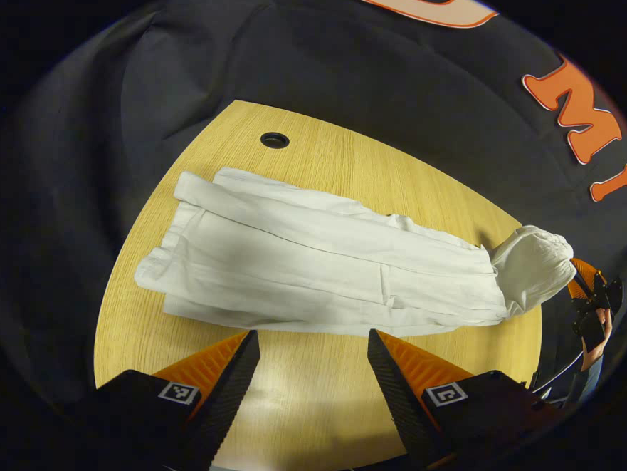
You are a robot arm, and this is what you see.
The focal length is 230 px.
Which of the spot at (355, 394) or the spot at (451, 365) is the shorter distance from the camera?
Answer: spot at (451, 365)
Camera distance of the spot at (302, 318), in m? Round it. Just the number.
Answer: 0.24
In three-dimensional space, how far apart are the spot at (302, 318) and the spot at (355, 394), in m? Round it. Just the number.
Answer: 0.14
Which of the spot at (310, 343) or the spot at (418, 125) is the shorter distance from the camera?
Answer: spot at (310, 343)
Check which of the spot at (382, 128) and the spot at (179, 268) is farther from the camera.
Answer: spot at (382, 128)
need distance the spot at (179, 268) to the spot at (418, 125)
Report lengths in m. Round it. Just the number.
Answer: 0.55
